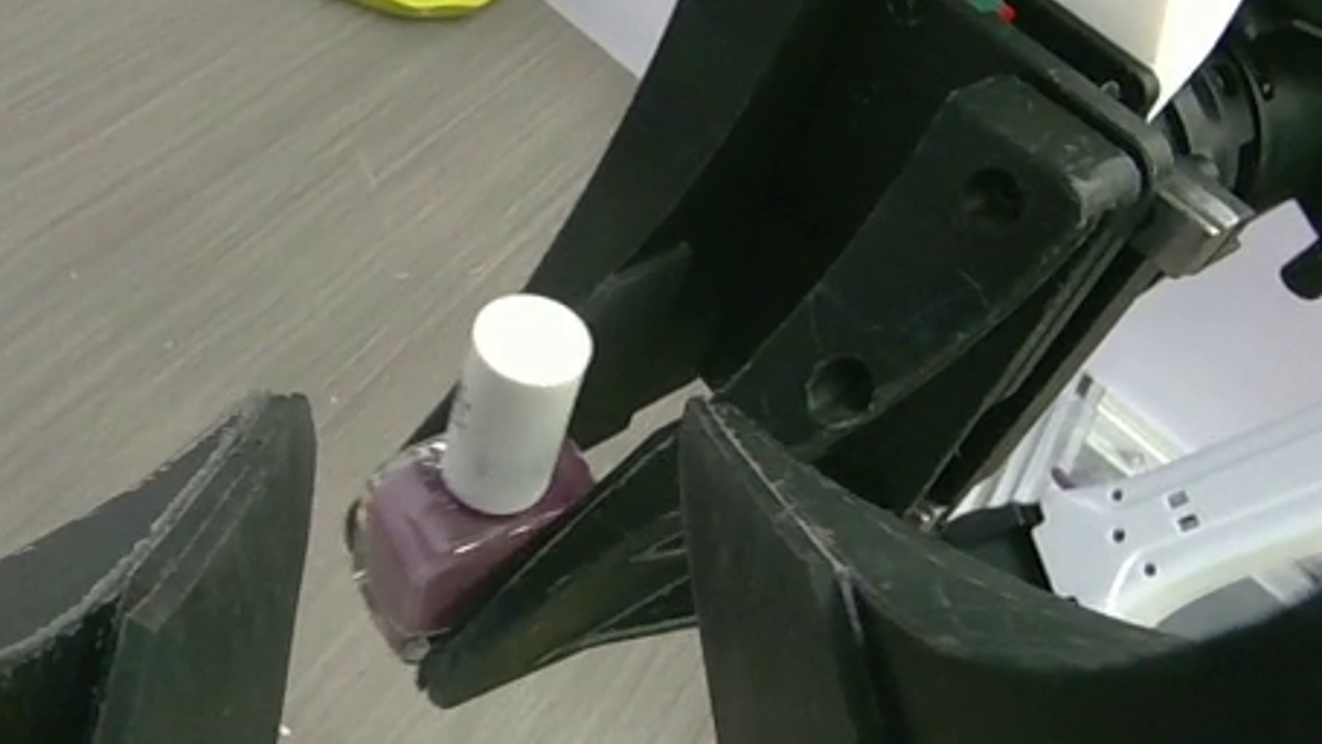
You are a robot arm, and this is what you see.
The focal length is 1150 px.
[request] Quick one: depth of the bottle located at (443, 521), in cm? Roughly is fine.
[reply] 17 cm
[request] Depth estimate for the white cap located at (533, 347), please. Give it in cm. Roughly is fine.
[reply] 15 cm
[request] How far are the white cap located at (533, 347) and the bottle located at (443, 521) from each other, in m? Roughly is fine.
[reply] 0.04 m
